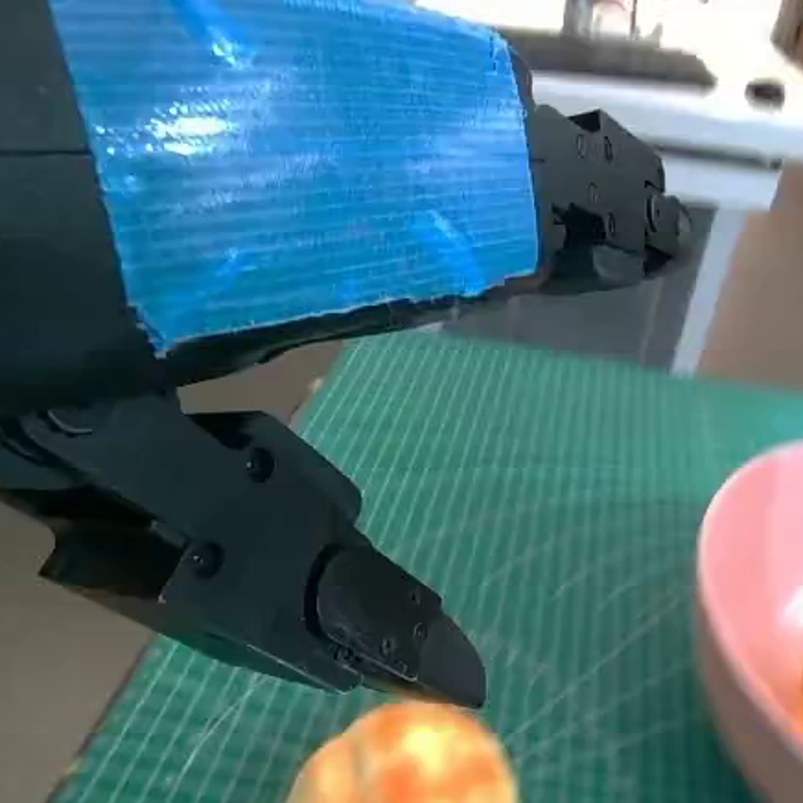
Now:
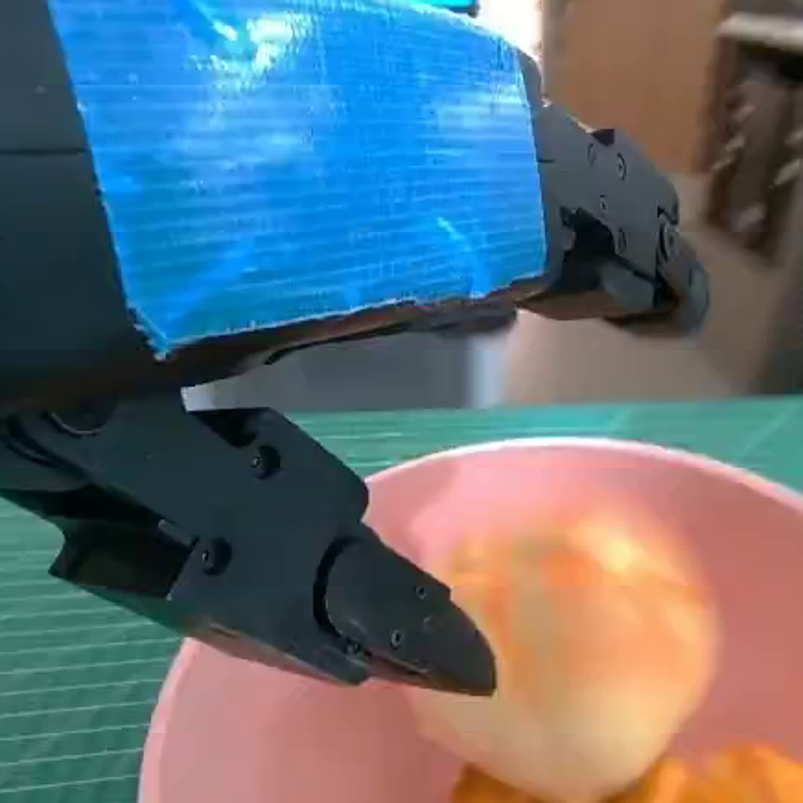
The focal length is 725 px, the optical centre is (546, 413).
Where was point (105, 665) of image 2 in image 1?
[520, 535]
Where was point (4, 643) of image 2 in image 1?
[453, 504]
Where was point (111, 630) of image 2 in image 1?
[517, 511]
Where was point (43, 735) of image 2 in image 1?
[492, 571]
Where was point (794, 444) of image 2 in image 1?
out of view
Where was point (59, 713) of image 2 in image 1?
[499, 560]
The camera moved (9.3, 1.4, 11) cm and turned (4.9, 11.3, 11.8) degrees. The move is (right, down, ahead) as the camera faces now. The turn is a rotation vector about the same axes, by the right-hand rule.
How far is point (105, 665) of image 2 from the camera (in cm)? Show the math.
In image 1: (520, 535)
Lens distortion: small
Without the rotation = (520, 535) rotated by (-4.9, -11.3, -11.8) degrees = (407, 621)
Disparity in x = 407 - 105 = 302 px
Pixels from centre = 407 - 546 = -139 px
Depth = (focal length * move right - pixels from centre * move ahead) / disparity = (725 * 9.3 - (-139) * 11) / 302 = (6742.5 - (-1529)) / 302 = 8271.5 / 302 = 27.4 cm
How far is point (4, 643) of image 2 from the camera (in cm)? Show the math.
In image 1: (453, 504)
Lens distortion: small
Without the rotation = (453, 504) rotated by (-4.9, -11.3, -11.8) degrees = (329, 607)
Disparity in x = 329 - 4 = 325 px
Pixels from centre = 329 - 546 = -217 px
Depth = (focal length * move right - pixels from centre * move ahead) / disparity = (725 * 9.3 - (-217) * 11) / 325 = (6742.5 - (-2387)) / 325 = 9129.5 / 325 = 28.1 cm
